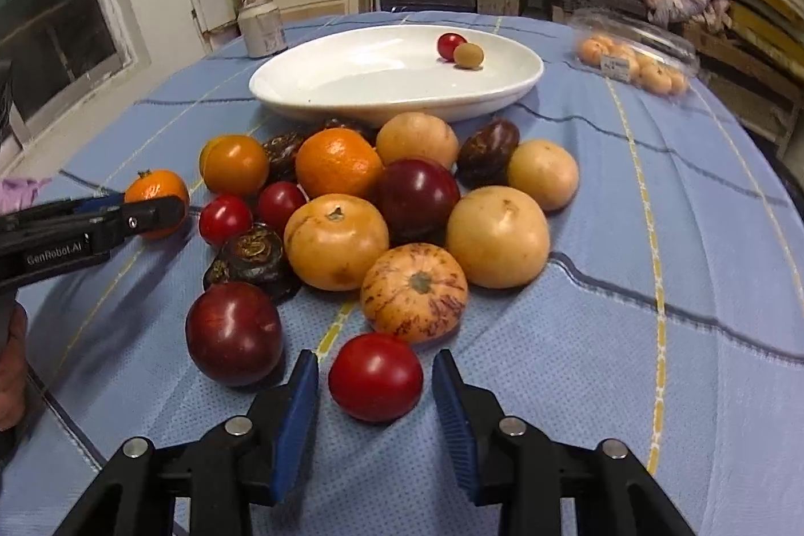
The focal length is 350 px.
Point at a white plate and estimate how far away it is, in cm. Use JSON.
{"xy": [377, 73], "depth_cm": 31.0}
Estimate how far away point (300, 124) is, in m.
0.267
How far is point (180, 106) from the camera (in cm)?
36.5
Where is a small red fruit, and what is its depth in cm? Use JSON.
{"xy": [374, 375], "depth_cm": 10.9}
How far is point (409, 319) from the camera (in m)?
0.120
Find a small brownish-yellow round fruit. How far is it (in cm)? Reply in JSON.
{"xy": [542, 169], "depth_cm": 16.2}
